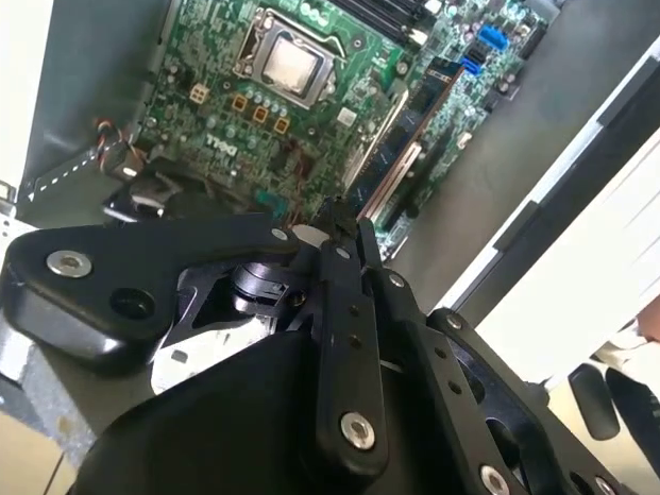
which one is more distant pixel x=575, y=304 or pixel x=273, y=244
pixel x=575, y=304
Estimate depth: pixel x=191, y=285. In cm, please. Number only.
9.0
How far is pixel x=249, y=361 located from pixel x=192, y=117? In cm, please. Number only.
30.9
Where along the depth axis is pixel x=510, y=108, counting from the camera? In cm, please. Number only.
31.5
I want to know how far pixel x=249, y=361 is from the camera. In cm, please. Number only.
7.6
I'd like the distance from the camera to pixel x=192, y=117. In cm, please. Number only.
34.1
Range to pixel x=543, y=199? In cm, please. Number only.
21.4
